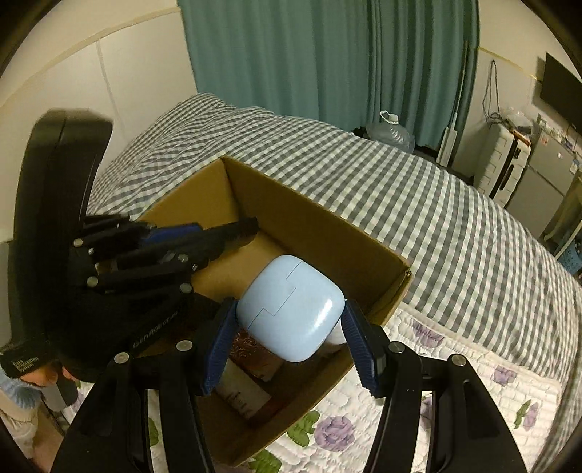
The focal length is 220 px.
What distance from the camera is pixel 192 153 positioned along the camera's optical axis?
16.05 inches

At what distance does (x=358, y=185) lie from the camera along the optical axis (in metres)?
0.308

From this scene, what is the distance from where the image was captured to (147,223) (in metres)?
0.147

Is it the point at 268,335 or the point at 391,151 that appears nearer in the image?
the point at 268,335

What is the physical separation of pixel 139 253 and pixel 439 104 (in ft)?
7.002

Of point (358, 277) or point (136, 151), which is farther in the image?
point (136, 151)

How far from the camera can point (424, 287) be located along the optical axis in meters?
0.225

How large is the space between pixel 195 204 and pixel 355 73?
1857 mm

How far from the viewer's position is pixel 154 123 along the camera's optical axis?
620mm

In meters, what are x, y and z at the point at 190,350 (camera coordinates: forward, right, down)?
(0.070, -0.037, 0.039)

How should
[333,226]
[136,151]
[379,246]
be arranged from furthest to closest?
1. [136,151]
2. [333,226]
3. [379,246]

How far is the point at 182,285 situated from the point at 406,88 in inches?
84.35

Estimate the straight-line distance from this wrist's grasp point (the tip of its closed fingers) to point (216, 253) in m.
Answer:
0.079

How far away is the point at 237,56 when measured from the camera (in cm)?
77.1

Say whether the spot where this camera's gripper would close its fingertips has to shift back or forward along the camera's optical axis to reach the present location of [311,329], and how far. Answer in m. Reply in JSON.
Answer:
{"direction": "back", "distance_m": 0.028}

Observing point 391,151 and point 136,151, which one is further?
point 136,151

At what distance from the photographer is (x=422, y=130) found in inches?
61.22

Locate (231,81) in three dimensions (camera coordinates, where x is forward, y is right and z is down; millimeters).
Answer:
(853, -286, -790)

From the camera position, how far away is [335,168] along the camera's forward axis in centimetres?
33.9

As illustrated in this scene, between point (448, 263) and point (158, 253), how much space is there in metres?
0.299

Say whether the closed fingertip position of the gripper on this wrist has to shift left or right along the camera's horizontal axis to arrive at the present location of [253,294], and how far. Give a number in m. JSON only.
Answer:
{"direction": "left", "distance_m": 0.020}

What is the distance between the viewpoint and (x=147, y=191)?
1.064 ft

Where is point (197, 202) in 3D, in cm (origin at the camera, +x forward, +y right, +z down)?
(23.4, -10.4, -4.8)

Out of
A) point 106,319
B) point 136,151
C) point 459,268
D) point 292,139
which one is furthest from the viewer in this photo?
point 136,151

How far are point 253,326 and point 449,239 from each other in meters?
0.270

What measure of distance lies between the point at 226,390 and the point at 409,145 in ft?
5.143

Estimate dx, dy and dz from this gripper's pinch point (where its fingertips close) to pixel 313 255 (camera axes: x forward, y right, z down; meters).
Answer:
(0.103, 0.023, -0.026)
